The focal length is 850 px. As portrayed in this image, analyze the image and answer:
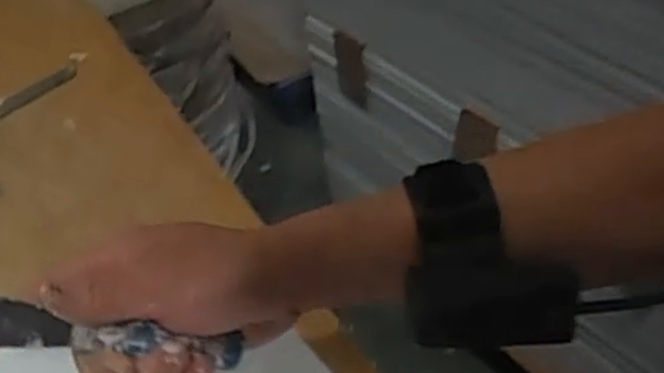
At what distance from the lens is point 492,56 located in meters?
1.032

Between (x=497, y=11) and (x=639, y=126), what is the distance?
62.9cm

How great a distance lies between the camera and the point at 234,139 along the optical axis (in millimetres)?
1377

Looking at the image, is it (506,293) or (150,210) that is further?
(150,210)

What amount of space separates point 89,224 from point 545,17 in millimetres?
583

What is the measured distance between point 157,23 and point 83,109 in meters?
0.495

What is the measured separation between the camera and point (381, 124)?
125.1cm

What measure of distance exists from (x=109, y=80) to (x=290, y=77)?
1081 mm

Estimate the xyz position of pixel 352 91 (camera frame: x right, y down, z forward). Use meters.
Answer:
(0.028, -0.138, 1.255)

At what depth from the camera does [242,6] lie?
5.248ft

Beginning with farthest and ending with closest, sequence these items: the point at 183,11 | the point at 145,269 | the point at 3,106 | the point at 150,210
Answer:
the point at 183,11
the point at 3,106
the point at 150,210
the point at 145,269

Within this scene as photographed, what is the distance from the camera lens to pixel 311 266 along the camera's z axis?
0.374 meters

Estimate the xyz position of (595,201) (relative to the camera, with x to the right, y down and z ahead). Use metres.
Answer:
(0.111, 0.007, 0.372)

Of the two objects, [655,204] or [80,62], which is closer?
[655,204]

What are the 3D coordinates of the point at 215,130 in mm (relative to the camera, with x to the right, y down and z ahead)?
(-187, -88, 1349)

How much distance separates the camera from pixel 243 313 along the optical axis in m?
0.373

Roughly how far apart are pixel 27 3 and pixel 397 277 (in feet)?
1.765

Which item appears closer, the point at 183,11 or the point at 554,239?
the point at 554,239

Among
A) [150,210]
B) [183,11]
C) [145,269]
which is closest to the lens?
[145,269]

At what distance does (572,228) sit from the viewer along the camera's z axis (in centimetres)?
37.0

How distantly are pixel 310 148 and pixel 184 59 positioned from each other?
74.1 cm

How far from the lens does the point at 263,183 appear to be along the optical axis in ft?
5.641

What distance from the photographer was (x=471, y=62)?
3.466 ft
